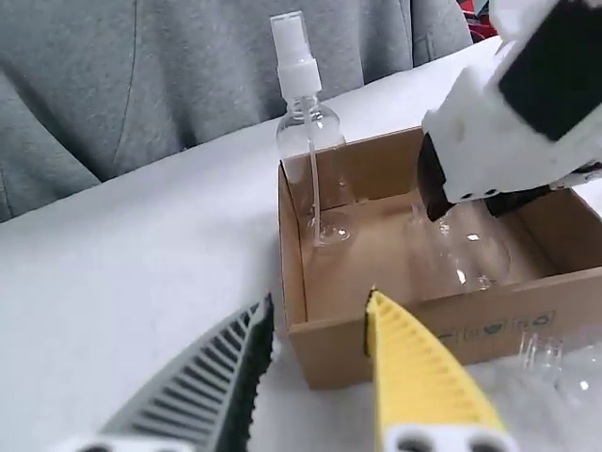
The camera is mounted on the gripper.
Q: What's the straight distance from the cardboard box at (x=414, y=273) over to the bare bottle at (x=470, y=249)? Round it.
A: about 0.04 m
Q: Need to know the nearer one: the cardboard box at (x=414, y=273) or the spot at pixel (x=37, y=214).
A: the cardboard box at (x=414, y=273)
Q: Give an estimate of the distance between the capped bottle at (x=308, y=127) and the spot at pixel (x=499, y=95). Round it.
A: about 0.13 m
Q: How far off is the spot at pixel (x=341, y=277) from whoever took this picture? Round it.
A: about 0.28 m
